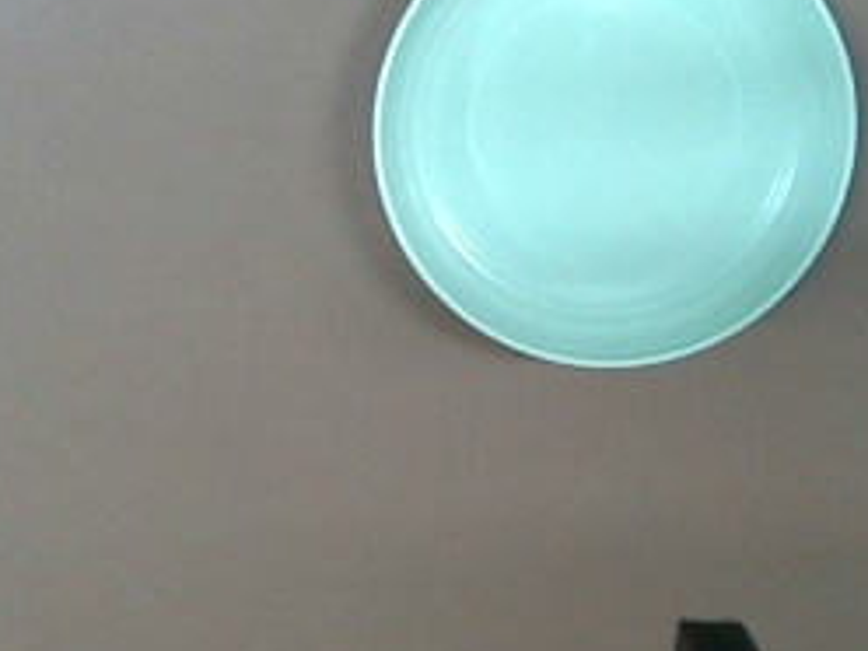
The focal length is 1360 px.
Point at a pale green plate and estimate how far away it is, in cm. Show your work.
Pixel: (617, 89)
Edges: (376, 127), (855, 127)
Size in pixels = 855 - 376 = 479 px
Actual size ≈ 18.1 cm
Depth = focal length · actual size / size in pixels = 1360 · 18.1 / 479 = 51.4 cm
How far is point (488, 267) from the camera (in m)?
0.537
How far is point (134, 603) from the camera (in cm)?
57.1
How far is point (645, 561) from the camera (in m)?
0.556
